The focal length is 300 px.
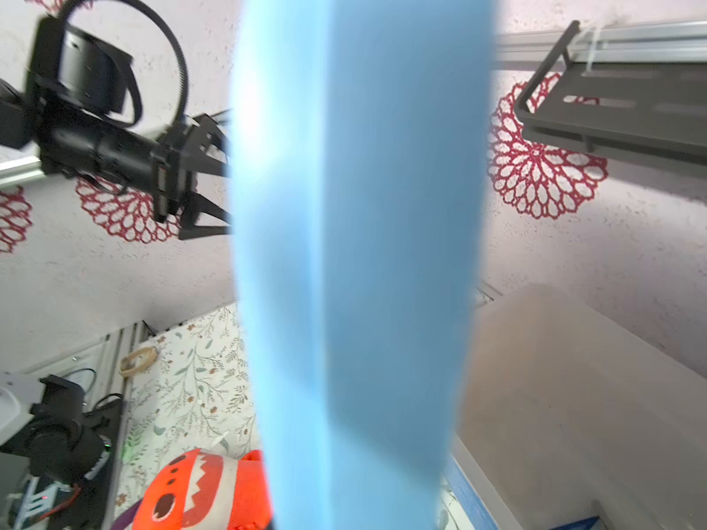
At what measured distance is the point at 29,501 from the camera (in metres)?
0.441

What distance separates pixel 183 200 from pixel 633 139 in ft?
1.592

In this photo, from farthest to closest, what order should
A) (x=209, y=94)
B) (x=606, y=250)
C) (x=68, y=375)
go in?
(x=68, y=375), (x=209, y=94), (x=606, y=250)

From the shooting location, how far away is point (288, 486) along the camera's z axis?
0.211 ft

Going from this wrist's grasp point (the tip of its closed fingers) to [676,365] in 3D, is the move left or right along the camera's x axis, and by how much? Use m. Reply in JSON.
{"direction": "right", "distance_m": 0.312}

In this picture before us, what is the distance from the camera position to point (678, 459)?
31.0 centimetres

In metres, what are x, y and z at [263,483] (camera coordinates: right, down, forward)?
(-0.112, 0.253, 0.371)

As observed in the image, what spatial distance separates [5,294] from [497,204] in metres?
0.993

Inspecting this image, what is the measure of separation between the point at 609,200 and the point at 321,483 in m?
0.520

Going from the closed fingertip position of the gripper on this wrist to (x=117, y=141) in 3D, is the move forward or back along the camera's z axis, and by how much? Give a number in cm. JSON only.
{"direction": "forward", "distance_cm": 20.9}

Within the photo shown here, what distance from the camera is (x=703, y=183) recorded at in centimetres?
32.5

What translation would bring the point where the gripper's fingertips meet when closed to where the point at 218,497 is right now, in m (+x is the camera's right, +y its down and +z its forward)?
(-0.153, 0.200, 0.247)

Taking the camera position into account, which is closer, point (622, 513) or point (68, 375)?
point (622, 513)

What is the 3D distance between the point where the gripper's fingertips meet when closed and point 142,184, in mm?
349

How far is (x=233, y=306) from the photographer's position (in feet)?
2.354

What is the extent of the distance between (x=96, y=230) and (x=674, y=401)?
0.913 meters

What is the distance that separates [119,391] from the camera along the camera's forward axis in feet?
1.891

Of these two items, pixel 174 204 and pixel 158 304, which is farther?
pixel 158 304

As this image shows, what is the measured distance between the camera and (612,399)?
1.127 ft

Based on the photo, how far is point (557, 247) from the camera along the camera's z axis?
50.5 centimetres

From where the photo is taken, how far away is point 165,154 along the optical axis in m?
0.295

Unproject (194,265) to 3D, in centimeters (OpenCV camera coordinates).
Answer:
(-38.9, 0.1, 72.4)

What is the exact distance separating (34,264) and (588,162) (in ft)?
3.249

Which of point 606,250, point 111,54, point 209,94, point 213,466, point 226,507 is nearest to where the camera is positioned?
point 111,54

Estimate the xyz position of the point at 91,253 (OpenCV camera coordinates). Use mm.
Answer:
(-549, -23, 617)

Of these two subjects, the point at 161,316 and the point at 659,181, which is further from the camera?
the point at 161,316

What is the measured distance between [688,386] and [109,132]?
0.608 metres
